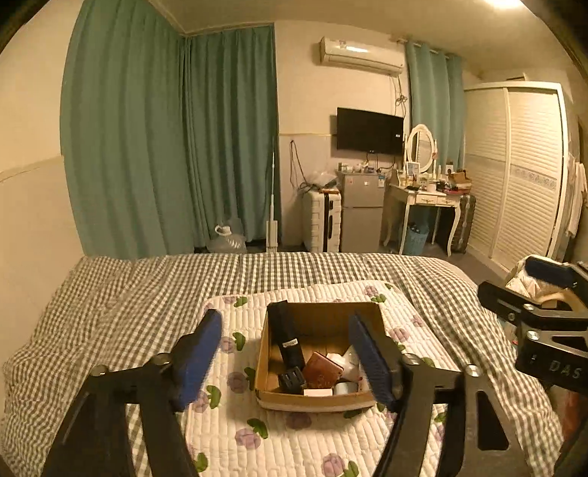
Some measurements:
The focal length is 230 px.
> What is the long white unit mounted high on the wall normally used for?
Cooling the room
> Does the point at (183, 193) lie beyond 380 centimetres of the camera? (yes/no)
No.
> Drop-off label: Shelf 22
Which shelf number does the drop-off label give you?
The label gives shelf number 22.
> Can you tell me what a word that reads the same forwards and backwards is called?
It is called a palindrome.
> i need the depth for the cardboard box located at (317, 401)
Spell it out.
Twenty-eight centimetres.
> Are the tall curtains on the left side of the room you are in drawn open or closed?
Closed
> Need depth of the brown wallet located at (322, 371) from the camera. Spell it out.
Thirty-seven centimetres.
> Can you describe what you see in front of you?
I see a bedroom where an open box of small items sits on a flowery quilted mat on a checked bedspread, with green curtains, a wall-mounted screen, a dressing table and a wardrobe behind it.
